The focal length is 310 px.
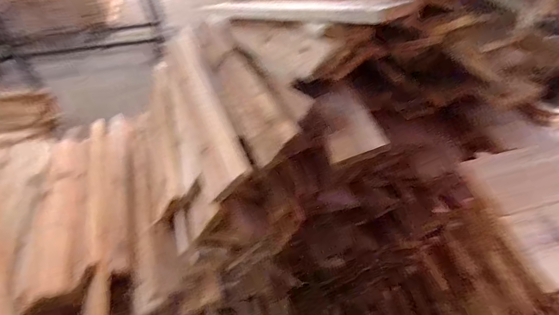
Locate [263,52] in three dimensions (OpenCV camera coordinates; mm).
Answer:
(-31, -205, 609)

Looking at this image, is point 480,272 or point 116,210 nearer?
point 480,272

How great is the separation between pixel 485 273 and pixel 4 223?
1.089m

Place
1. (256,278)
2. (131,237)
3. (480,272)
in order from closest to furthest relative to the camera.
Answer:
(480,272) < (131,237) < (256,278)

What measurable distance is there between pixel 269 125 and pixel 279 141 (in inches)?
1.82

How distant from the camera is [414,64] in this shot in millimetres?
614

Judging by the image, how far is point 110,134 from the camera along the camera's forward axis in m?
0.886

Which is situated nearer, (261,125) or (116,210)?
(261,125)

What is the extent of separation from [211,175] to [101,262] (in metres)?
0.311

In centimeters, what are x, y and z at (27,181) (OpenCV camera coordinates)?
(-66.7, 6.4, 82.8)

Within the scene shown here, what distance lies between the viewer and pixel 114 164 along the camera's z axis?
0.813 meters

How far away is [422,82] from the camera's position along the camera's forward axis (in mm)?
628

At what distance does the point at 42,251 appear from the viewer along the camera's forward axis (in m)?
0.674

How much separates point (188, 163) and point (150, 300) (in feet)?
0.905

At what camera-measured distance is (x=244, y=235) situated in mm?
597

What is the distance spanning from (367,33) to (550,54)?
16.36 inches

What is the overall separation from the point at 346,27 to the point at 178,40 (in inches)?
20.27

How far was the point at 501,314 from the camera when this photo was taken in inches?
19.04

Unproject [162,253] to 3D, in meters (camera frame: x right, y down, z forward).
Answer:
(-0.236, 0.193, 0.627)

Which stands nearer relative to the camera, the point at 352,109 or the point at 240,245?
the point at 352,109

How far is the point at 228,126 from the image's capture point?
22.20 inches

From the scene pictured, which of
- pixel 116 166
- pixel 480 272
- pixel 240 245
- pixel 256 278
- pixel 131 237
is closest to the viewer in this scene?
pixel 480 272

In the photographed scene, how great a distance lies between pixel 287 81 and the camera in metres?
0.547
